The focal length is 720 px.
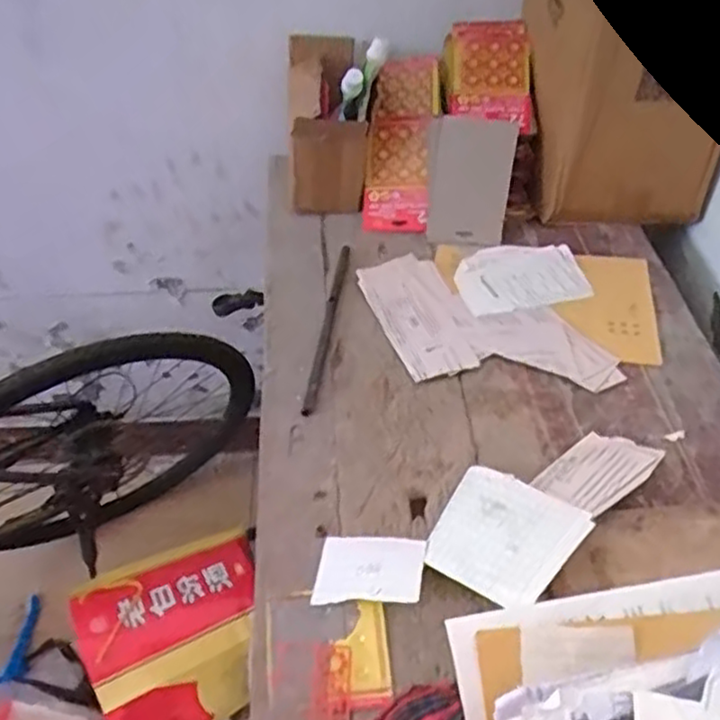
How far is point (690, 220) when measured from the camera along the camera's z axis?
95.3cm

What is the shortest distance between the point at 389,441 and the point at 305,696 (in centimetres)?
25.8

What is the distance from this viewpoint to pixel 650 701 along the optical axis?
42.9 centimetres

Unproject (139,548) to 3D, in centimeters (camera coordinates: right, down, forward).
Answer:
(-47.7, 40.7, 155.8)

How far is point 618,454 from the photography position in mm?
665

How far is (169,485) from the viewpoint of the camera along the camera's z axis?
1.624 metres

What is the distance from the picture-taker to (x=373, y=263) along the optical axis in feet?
2.970

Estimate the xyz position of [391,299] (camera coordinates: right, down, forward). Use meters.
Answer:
(0.037, -0.073, 0.861)

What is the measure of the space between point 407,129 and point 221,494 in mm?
977

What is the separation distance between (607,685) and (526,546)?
5.72 inches

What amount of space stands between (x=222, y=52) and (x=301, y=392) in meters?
0.634

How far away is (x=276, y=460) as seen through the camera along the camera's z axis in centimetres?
72.2

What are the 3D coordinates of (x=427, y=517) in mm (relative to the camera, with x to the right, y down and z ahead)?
(63, 145, 667)

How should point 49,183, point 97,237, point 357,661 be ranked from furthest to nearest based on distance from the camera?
point 97,237 > point 49,183 > point 357,661

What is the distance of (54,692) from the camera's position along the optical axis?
1.222 metres

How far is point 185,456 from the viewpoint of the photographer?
1574mm

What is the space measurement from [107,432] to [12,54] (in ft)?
2.540

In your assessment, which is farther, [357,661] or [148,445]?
[148,445]

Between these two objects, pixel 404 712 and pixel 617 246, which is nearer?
pixel 404 712

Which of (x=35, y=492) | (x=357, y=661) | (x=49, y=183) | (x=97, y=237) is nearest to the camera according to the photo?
(x=357, y=661)

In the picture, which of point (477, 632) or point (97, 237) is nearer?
point (477, 632)

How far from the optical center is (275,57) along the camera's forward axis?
1.186m

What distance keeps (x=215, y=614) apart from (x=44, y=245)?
0.716 m
